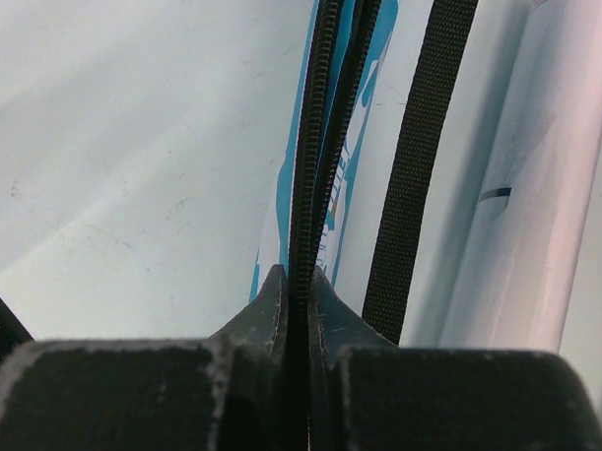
[INFO] point x=403, y=365 range from camera: 3cm
[INFO] distance camera to point x=561, y=169: 24cm
[INFO] point x=522, y=39/point x=1, y=262 farther from lens: point x=522, y=39
